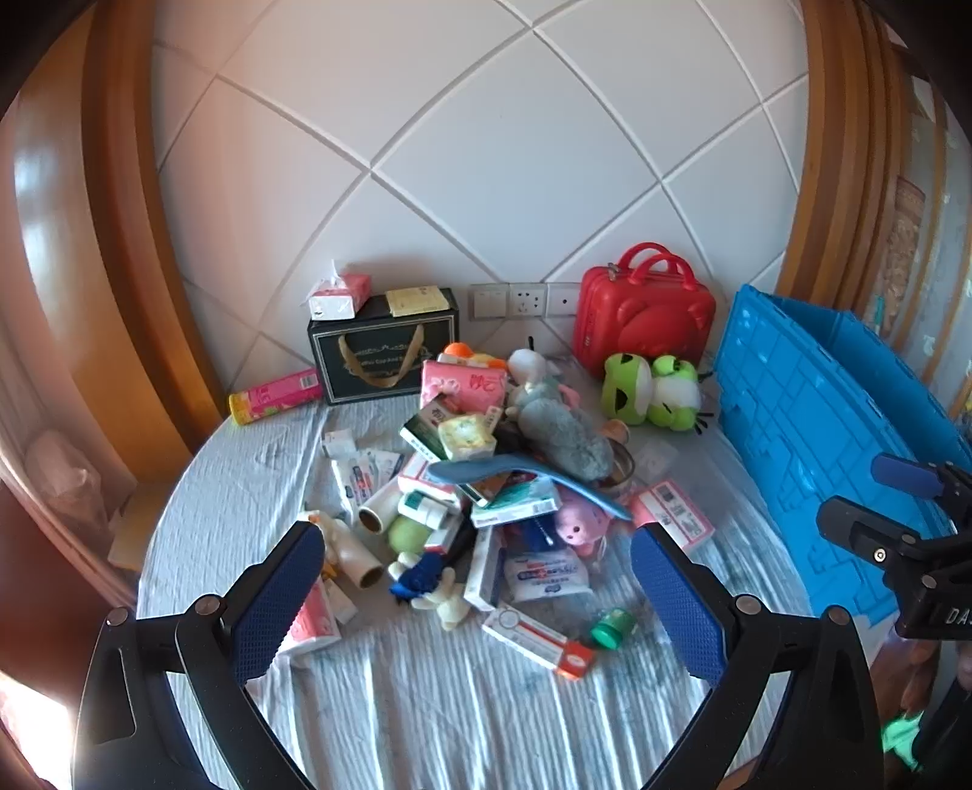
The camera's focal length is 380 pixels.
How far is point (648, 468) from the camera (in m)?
0.59
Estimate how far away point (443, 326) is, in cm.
67.0
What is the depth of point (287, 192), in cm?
55.3
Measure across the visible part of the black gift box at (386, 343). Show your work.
True span ≈ 20.3 cm
Edges: (379, 295), (394, 396)
Span in the image = √((394 − 379)² + (396 − 295)²) = 102 px
